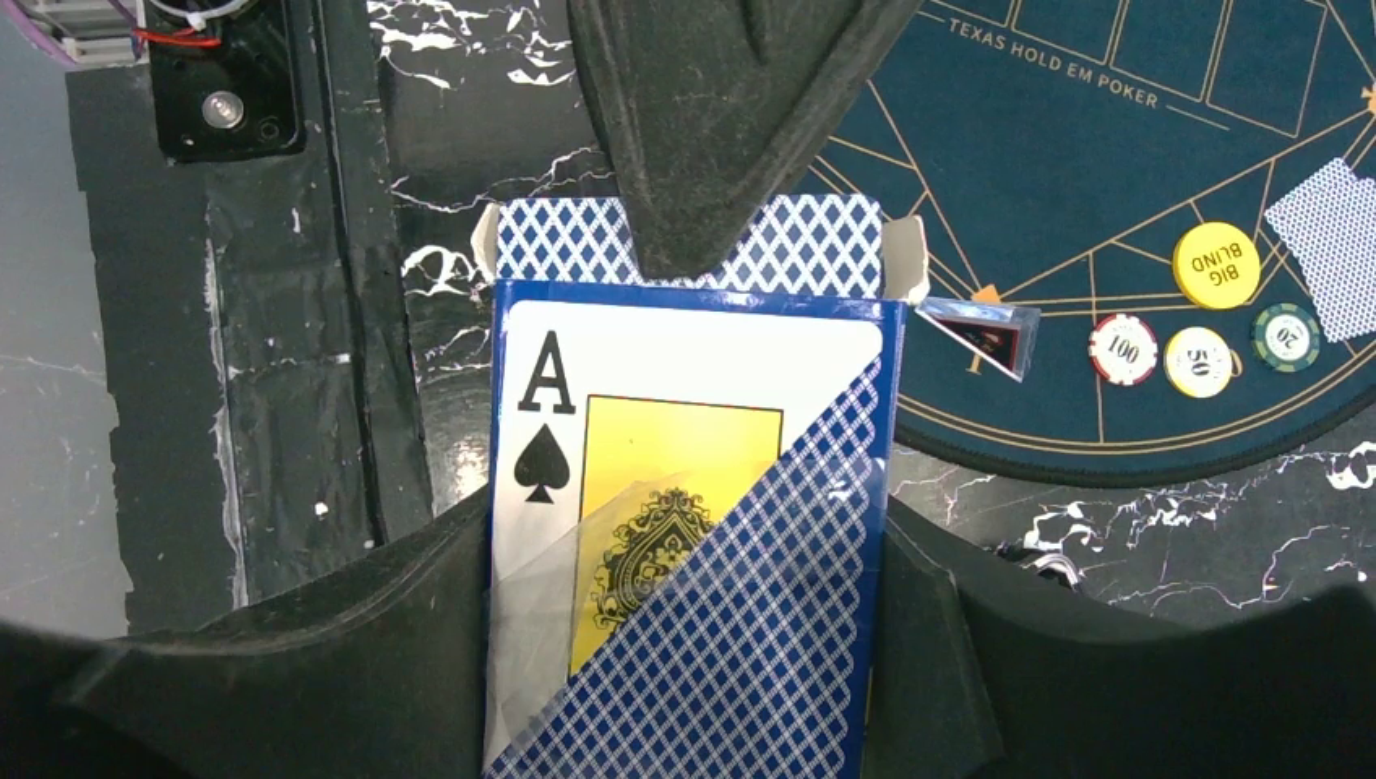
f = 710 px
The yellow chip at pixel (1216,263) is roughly 2.0 inches across.
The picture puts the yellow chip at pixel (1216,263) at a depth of 15.7 inches.
